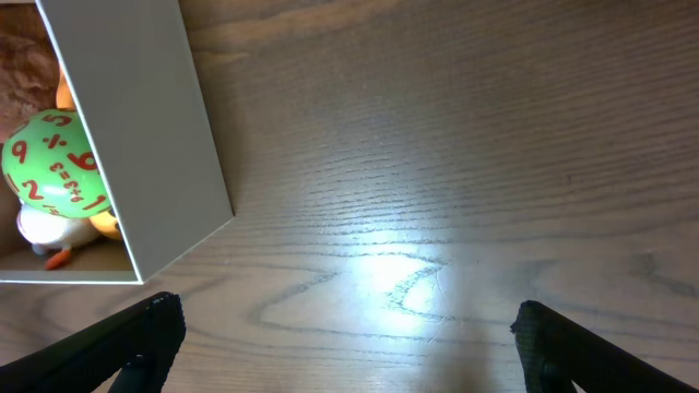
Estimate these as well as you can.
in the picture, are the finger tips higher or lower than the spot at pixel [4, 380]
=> higher
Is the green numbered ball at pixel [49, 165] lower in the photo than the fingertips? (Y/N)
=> N
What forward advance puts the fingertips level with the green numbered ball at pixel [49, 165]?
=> 0.106 meters
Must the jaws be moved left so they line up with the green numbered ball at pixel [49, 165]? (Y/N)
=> Y
